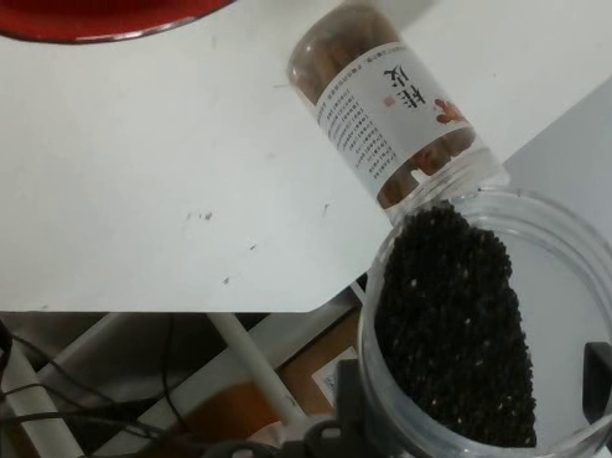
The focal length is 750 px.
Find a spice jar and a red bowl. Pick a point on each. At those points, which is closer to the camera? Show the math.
Spice jar: at (400, 133), depth ≈ 36.5 cm
Red bowl: at (48, 21), depth ≈ 19.8 cm
Compare the depths: 19.8 < 36.5
Answer: red bowl
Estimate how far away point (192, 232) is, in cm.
50.2
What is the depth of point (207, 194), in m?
0.470
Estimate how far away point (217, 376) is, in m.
1.356
